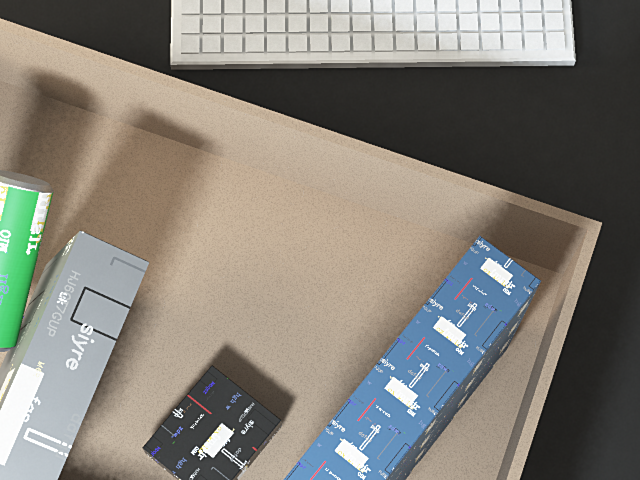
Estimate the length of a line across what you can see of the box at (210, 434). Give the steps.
Actual span ≈ 7.4 cm
Edges: (177, 407), (248, 465)
Span in pixels = √((248 − 177)² + (465 − 407)²) = 92 px
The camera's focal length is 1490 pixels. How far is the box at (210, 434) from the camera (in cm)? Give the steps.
Depth = focal length × actual span / span in pixels = 1490 × 7.4 / 92 = 119.8 cm
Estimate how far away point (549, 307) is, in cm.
125.0
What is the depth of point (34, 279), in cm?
125.5
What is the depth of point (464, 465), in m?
1.21
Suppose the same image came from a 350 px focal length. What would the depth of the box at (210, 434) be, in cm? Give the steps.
Depth = focal length × actual span / span in pixels = 350 × 7.4 / 92 = 28.2 cm
